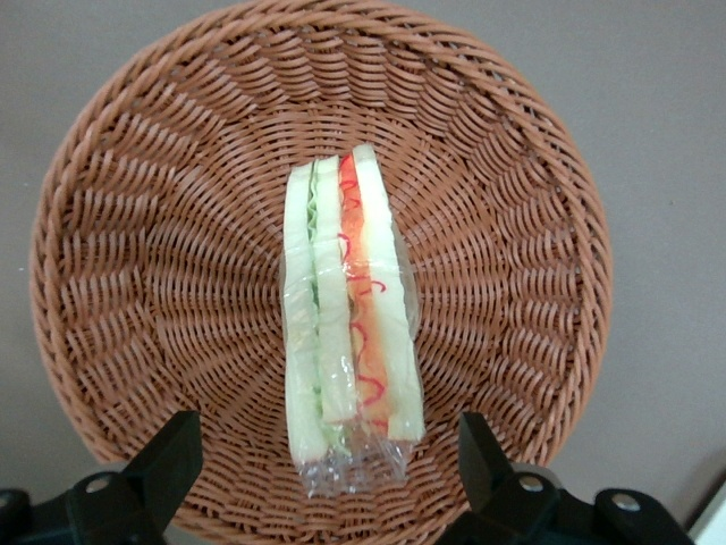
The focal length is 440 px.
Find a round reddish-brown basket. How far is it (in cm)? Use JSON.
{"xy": [137, 251], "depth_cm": 25.8}
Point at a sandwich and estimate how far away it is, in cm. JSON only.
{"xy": [346, 308], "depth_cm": 16.6}
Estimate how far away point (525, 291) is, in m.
0.249
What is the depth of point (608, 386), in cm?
28.5
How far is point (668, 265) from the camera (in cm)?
27.2
